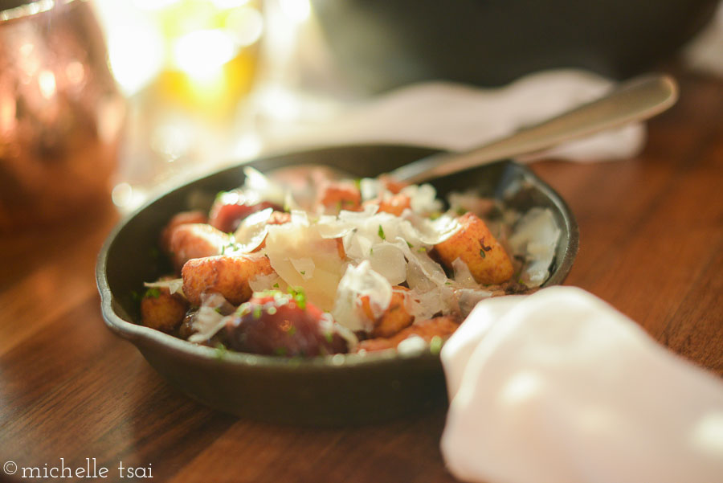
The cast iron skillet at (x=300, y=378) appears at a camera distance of 27 cm.
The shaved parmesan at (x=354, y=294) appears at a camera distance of 30 cm.
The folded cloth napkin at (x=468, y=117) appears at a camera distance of 49 cm.
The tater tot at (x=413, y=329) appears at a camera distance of 30 cm.
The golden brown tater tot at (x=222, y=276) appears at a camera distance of 32 cm.
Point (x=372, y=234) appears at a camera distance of 33 cm.
